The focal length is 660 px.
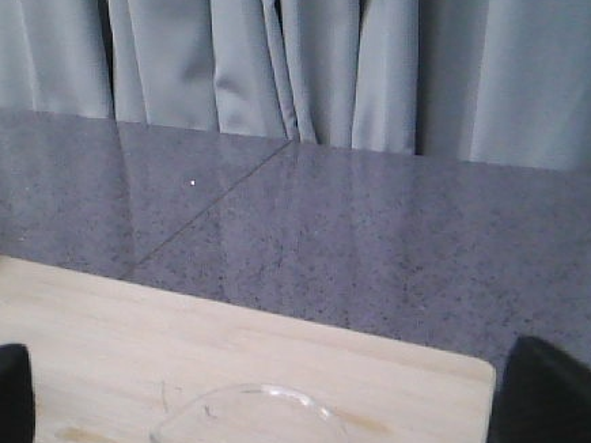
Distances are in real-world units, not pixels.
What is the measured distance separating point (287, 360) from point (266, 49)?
0.385 metres

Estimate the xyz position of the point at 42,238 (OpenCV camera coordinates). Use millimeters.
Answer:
(-170, 11, 445)

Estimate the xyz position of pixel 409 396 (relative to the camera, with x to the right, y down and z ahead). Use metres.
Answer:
(0.046, 0.071, 0.273)

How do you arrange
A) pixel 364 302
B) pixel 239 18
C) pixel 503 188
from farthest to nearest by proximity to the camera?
pixel 239 18 → pixel 503 188 → pixel 364 302

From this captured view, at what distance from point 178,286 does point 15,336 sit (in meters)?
0.102

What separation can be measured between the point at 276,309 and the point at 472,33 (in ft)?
1.079

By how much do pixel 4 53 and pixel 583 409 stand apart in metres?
0.771

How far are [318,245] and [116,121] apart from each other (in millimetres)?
361

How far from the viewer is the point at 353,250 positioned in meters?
0.432

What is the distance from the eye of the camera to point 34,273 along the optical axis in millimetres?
362

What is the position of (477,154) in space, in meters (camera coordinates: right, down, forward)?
(0.160, -0.059, 0.589)

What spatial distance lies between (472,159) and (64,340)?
1.321 ft

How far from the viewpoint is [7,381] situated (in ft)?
0.324

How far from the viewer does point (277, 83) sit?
2.034 feet

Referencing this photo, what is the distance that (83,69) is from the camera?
697mm

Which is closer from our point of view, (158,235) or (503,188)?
(158,235)

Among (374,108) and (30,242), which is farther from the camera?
(374,108)

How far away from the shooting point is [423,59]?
0.588 m

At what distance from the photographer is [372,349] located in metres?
0.301

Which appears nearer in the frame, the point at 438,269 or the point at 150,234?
the point at 438,269

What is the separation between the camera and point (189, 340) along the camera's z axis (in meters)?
0.309

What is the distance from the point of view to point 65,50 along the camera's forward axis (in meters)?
0.694

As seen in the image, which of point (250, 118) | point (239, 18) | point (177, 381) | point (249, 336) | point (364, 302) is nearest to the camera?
point (177, 381)
